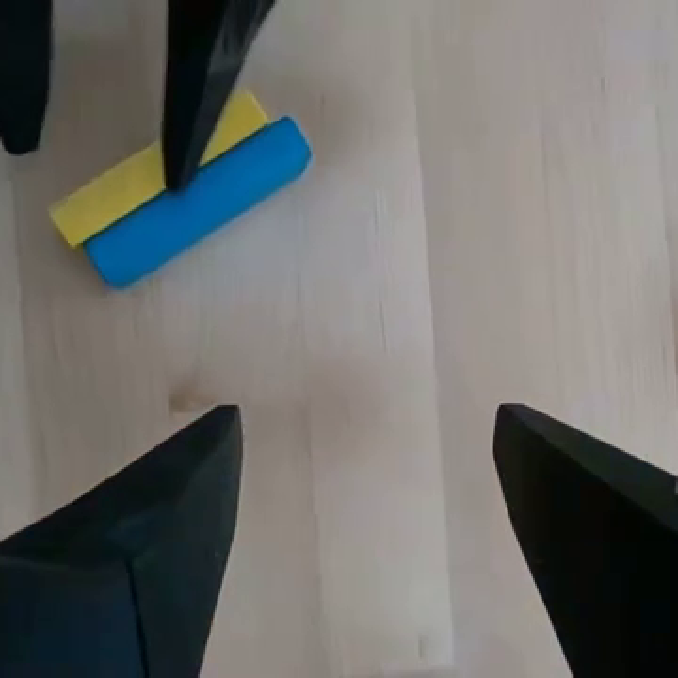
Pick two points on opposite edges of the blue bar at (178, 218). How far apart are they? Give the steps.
Real size ≈ 7.5 cm
Opposite edges: (97, 270), (303, 139)
Size in the image = √((303 - 97)² + (270 - 139)²) = 244 px
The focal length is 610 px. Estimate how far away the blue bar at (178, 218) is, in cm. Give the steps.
Distance = focal length · real size / size in the image = 610 · 7.5 / 244 = 18.8 cm
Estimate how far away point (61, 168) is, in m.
0.205
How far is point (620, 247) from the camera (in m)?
0.226
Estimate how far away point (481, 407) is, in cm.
22.0
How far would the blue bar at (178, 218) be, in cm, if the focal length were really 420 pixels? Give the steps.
Distance = focal length · real size / size in the image = 420 · 7.5 / 244 = 12.9 cm
